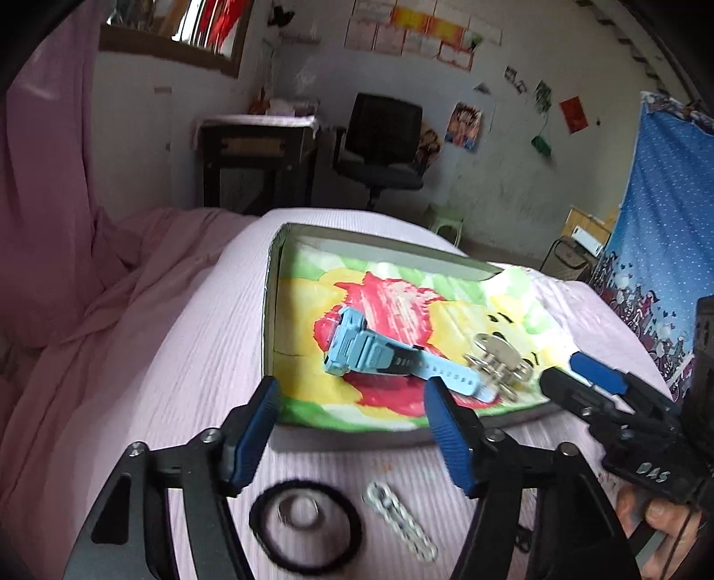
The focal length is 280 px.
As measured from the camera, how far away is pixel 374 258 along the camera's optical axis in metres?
0.343

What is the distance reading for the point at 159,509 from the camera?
4.4 cm

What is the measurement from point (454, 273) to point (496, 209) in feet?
7.121

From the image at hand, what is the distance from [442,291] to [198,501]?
33.2 cm

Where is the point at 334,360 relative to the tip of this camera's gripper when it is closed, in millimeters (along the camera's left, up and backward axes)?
(10, 6, -25)

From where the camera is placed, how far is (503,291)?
377mm

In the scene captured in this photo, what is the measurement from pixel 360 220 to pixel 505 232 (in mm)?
2288

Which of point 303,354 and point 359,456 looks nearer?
point 359,456

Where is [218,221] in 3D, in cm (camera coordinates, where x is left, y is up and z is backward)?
(33.8, 22.5, -61.1)

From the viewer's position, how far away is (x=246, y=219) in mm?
656

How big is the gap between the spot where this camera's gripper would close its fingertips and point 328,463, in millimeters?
52

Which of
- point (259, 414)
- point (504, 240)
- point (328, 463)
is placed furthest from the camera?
point (504, 240)

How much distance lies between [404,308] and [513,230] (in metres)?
2.493

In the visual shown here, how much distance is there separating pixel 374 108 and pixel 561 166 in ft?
5.924

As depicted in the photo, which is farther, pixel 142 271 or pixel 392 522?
pixel 142 271

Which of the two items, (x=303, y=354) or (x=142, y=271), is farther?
(x=142, y=271)

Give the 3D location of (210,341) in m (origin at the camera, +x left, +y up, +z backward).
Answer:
(0.114, -0.024, -0.199)

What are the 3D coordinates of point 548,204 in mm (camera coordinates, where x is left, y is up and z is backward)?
(-1852, 1009, -1959)

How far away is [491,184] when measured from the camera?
1911 millimetres

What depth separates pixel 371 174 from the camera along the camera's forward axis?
1.369 m

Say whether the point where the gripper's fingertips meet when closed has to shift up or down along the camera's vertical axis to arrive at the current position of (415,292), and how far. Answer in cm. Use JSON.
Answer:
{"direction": "up", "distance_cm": 5.5}

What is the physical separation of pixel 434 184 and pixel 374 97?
2.757 ft

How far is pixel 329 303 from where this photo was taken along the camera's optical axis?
250mm

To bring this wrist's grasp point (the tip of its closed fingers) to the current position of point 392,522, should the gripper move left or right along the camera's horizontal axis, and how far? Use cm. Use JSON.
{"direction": "right", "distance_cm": 2.1}

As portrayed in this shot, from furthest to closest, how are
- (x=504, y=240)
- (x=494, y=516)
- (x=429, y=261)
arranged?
(x=504, y=240), (x=429, y=261), (x=494, y=516)

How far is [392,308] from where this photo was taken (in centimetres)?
27.1

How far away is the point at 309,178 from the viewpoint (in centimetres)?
182.2
